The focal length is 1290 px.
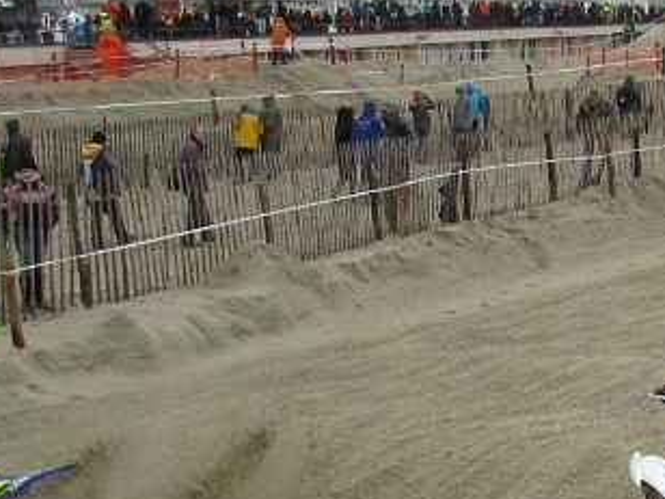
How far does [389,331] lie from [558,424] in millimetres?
3968

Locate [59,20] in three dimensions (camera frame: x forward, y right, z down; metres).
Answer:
(35.19, -6.68, -5.81)

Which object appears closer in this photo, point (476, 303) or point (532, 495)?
point (532, 495)

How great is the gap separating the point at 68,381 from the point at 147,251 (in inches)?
88.8

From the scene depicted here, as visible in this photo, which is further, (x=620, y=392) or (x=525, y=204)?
(x=525, y=204)

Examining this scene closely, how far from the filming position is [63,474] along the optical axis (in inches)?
304

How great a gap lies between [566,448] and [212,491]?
2332 mm

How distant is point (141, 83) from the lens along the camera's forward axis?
88.8 ft

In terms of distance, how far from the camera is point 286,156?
1553cm

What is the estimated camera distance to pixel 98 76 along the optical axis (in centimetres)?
2756

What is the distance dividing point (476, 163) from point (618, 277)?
103 inches

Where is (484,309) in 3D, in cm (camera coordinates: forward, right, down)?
(1374, 161, 65)

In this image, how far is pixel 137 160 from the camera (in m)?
15.5

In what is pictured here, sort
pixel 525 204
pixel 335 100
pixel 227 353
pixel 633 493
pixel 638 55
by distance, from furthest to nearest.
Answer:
pixel 638 55, pixel 335 100, pixel 525 204, pixel 227 353, pixel 633 493

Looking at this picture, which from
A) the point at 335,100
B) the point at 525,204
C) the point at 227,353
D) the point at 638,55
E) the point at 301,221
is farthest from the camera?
the point at 638,55

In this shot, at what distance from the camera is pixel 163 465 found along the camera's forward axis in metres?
7.88

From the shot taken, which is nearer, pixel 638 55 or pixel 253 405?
pixel 253 405

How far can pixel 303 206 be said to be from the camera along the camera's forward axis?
14606mm

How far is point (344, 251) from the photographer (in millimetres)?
14967

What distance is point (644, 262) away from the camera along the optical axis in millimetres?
16147

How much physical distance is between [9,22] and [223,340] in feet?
75.5

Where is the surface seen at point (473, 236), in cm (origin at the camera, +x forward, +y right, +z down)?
(1591, 174, -16)

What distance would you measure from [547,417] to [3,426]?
379cm
